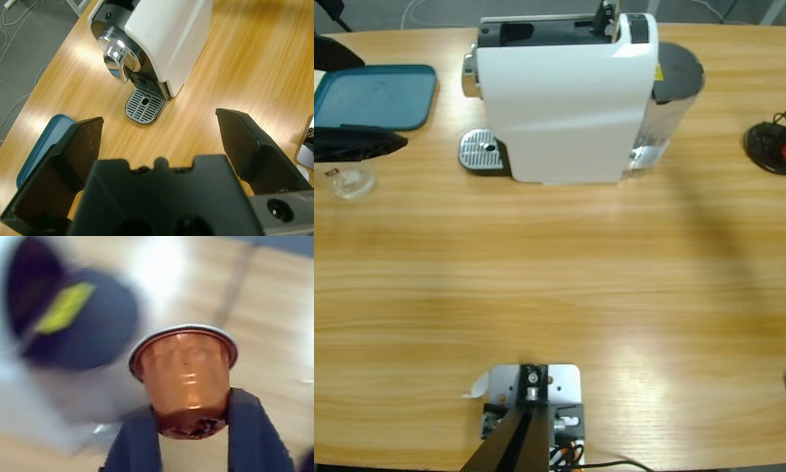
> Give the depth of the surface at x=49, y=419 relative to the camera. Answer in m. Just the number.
0.301
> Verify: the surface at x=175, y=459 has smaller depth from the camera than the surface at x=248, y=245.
yes
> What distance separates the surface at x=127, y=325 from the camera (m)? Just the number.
0.263
